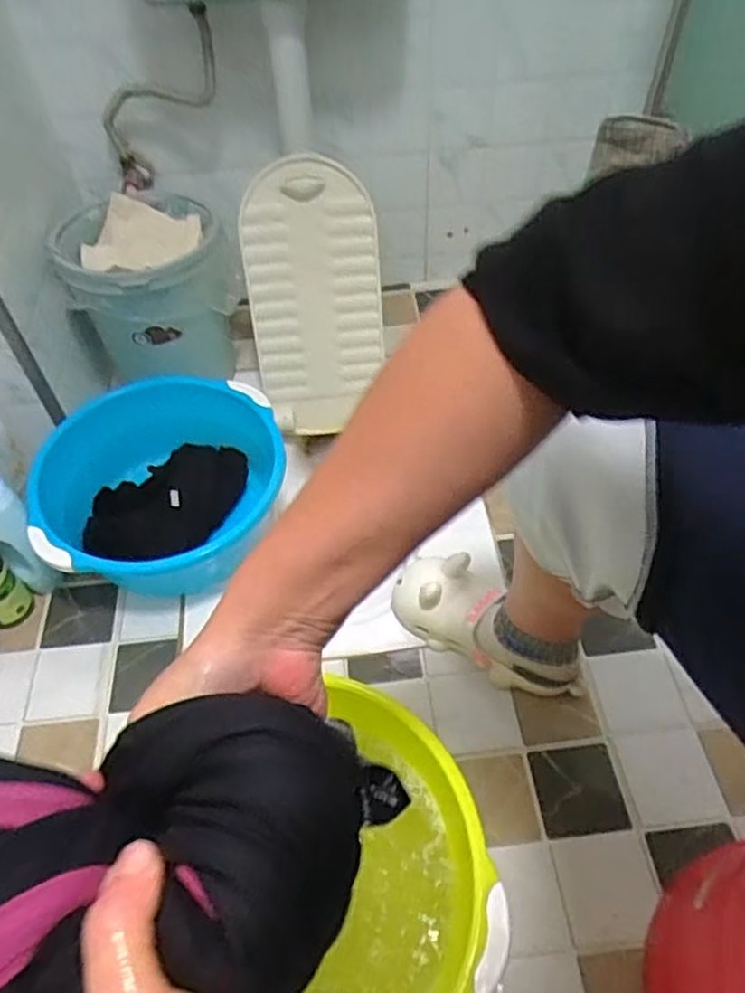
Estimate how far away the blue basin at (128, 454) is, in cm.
95.0
